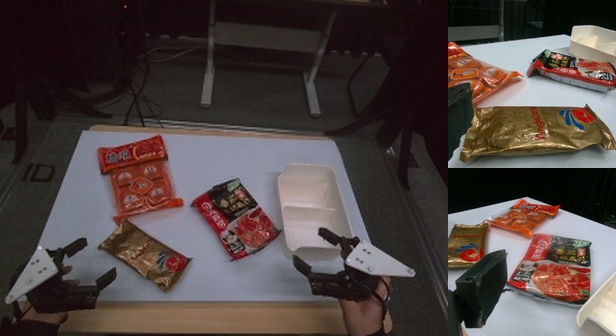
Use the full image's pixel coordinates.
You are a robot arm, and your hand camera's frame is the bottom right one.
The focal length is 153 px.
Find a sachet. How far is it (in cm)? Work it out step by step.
Pixel: (556, 269)
Edges: (519, 263), (590, 275)
Span in pixels = sqrt((590 - 519)^2 + (275 - 263)^2) = 72 px
True span ≈ 13.8 cm
Depth = focal length * true span / span in pixels = 153 * 13.8 / 72 = 29.3 cm
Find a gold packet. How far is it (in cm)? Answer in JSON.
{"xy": [464, 248], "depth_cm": 33.2}
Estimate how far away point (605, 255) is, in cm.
39.1
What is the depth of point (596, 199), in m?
1.748
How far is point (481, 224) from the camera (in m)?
0.449
